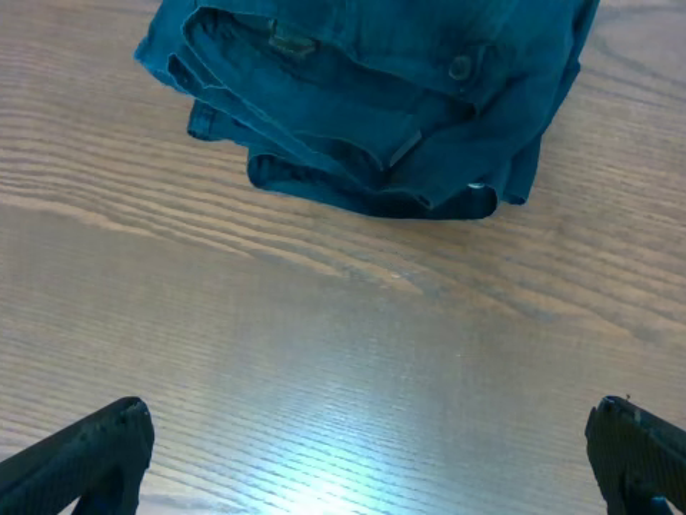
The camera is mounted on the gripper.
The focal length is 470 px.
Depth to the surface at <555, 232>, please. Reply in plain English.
From the lens, the surface at <555, 232> is about 35.3 cm away.
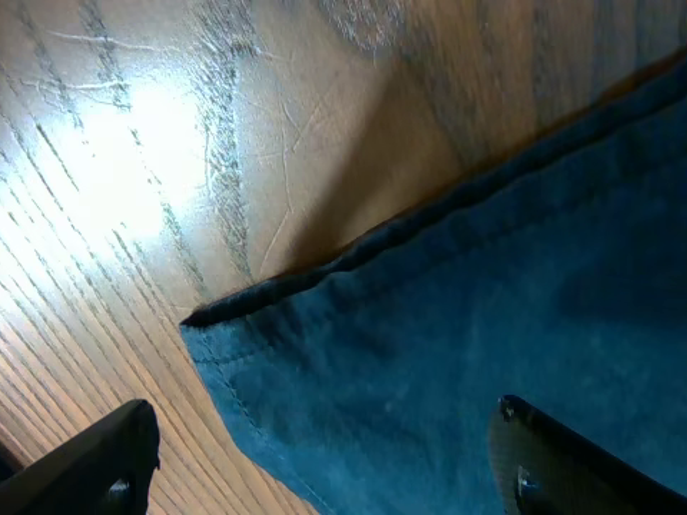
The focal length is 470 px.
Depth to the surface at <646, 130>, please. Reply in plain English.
From the lens, the surface at <646, 130> is about 9.5 cm away.
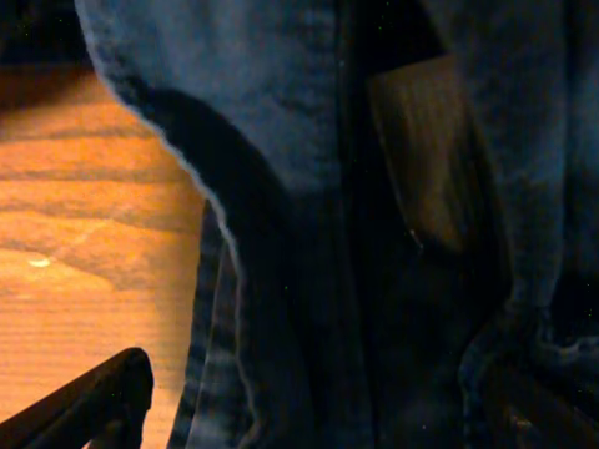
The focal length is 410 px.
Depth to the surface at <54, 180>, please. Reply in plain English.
From the lens, the surface at <54, 180> is about 12.6 cm away.
